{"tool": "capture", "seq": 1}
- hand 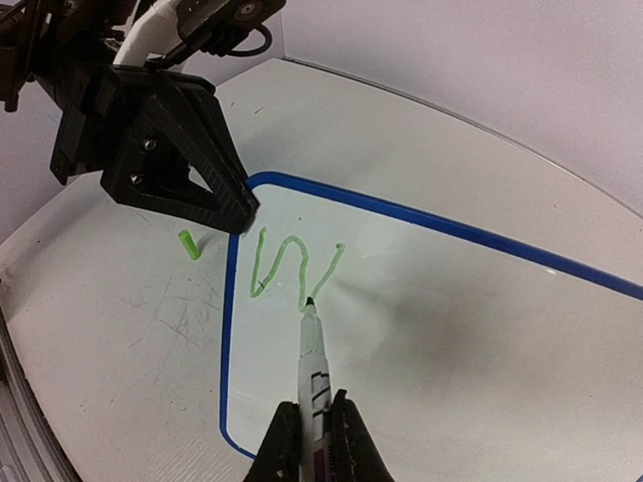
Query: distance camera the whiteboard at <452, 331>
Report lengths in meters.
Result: about 0.143 meters
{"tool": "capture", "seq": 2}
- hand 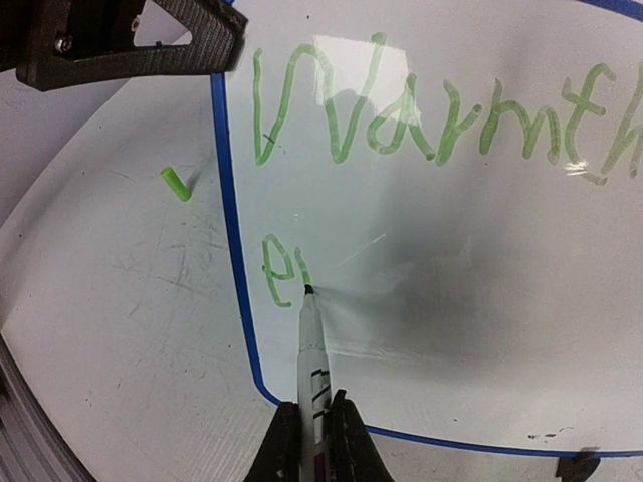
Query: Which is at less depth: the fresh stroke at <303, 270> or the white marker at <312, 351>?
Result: the white marker
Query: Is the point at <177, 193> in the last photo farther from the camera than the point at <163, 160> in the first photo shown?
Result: yes
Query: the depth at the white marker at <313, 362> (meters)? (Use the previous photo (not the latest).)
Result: about 0.106 meters
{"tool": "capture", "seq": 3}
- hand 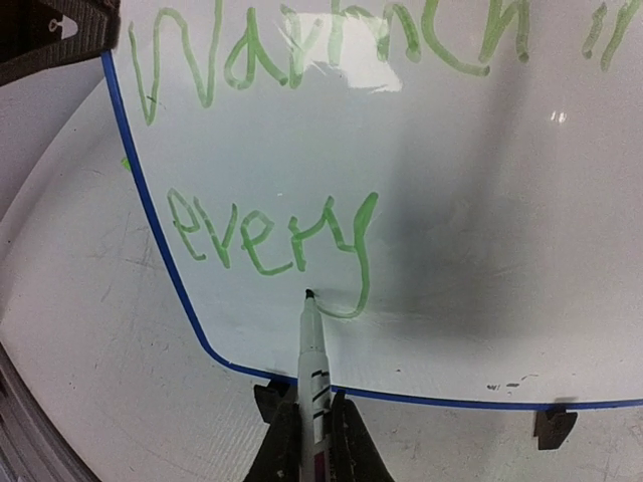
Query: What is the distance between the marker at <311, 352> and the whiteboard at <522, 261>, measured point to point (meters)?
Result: about 0.078 meters
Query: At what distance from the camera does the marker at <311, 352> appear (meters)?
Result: about 0.105 meters
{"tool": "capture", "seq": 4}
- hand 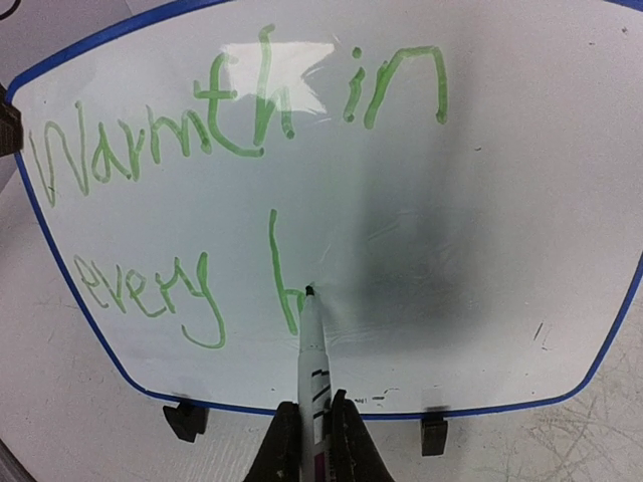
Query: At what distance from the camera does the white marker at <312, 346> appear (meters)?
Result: about 0.109 meters
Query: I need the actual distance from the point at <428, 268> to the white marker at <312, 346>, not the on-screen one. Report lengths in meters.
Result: about 0.054 meters
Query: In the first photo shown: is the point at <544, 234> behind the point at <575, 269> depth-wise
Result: yes
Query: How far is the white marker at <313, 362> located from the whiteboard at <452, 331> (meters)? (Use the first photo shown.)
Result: about 0.072 meters
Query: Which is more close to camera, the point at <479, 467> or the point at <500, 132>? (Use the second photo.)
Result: the point at <500, 132>
